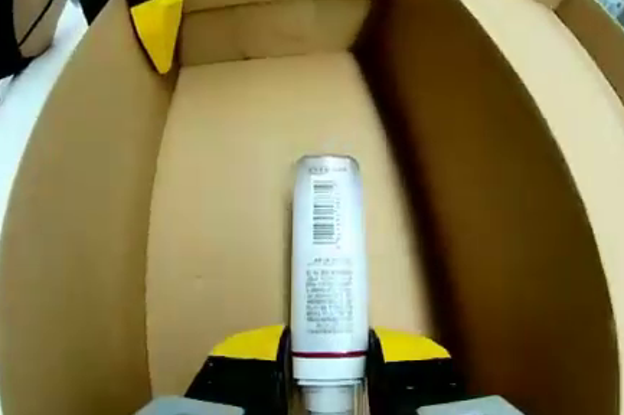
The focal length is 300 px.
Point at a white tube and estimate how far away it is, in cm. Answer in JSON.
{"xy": [327, 252], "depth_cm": 10.8}
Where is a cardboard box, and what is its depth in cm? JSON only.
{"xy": [545, 238], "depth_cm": 7.4}
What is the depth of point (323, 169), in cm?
12.2
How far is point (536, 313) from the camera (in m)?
0.08
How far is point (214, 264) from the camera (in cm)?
13.5
